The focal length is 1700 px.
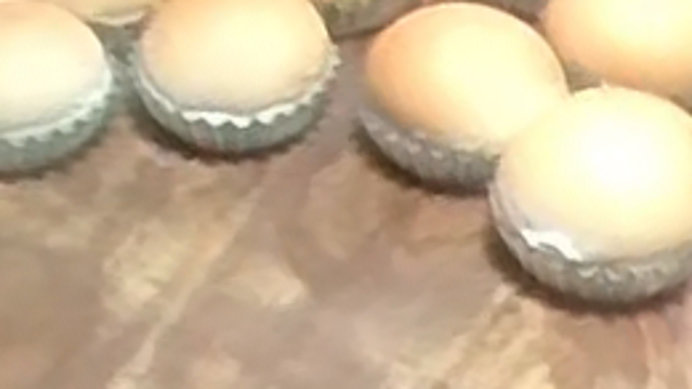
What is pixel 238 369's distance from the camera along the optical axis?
2.246 ft

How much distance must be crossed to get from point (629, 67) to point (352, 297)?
0.19 m

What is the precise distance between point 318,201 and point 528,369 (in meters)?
0.14

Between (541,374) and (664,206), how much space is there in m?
0.10

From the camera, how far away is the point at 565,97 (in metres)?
0.74

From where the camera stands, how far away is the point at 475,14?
0.77 metres

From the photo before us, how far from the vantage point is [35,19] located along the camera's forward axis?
2.560 feet

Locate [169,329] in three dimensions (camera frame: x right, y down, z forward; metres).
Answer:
(-0.072, 0.055, 0.696)

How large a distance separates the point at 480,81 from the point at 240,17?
121mm

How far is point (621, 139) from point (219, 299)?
185 millimetres

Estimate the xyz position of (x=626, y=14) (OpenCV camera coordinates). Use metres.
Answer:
(0.137, -0.087, 0.827)

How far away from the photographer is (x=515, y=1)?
847mm

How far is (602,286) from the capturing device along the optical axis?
0.69 meters

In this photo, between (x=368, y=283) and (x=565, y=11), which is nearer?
(x=368, y=283)

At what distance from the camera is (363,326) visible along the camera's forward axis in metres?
0.70

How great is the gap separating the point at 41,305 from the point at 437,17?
0.706 feet

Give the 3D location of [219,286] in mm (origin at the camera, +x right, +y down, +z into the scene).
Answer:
(-53, 39, 718)

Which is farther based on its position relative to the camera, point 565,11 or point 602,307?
point 565,11

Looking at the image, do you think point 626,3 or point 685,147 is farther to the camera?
point 626,3

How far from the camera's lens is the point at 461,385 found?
676mm

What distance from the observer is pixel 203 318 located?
70.3cm
